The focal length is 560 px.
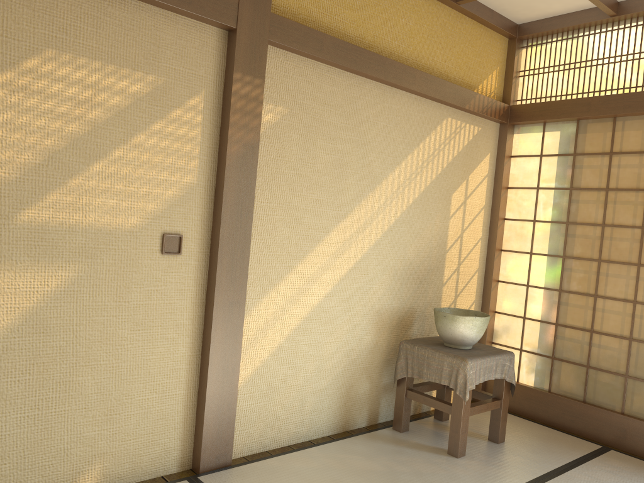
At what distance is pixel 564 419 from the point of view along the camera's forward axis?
3984 mm

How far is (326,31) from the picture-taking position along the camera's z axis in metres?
3.20

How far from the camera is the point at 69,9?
7.55 ft

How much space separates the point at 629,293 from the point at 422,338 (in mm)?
1416

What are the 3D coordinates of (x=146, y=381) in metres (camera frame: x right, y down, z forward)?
(-0.84, 0.67, 2.66)

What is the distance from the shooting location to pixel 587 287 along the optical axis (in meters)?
3.96

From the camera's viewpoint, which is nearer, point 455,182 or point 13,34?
point 13,34

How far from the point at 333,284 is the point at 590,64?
2.49 m

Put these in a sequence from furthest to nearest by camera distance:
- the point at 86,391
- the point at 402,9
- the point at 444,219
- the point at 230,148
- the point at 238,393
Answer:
the point at 444,219 → the point at 402,9 → the point at 238,393 → the point at 230,148 → the point at 86,391

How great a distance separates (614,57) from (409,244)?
1.94 m

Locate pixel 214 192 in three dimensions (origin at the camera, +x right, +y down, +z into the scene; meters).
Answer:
(-0.54, -0.25, 2.82)

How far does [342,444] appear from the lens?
3.34 meters

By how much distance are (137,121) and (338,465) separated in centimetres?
206

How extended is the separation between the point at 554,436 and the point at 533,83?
2612mm

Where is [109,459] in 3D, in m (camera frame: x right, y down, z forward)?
(-0.98, 1.01, 2.57)

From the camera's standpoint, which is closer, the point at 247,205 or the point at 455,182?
the point at 247,205

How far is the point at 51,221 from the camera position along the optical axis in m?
2.33

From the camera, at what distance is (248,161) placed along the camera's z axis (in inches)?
112

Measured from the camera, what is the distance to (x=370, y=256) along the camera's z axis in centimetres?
359

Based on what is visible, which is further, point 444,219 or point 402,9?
point 444,219

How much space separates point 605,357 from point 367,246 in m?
1.85

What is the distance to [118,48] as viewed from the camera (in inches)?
96.2

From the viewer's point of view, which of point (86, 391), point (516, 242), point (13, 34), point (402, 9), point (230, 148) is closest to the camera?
point (13, 34)
